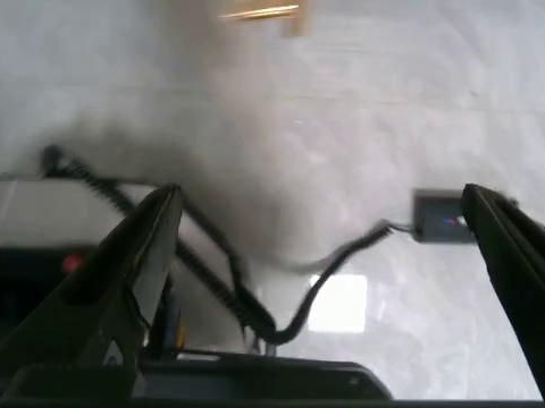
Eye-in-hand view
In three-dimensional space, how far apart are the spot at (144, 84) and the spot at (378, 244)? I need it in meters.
0.592m
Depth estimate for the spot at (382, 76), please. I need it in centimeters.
77.0cm
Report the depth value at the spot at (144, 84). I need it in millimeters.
778mm
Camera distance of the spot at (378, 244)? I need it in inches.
31.2in
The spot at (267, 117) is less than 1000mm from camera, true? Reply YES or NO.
YES
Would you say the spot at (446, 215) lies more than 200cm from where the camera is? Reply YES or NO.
NO
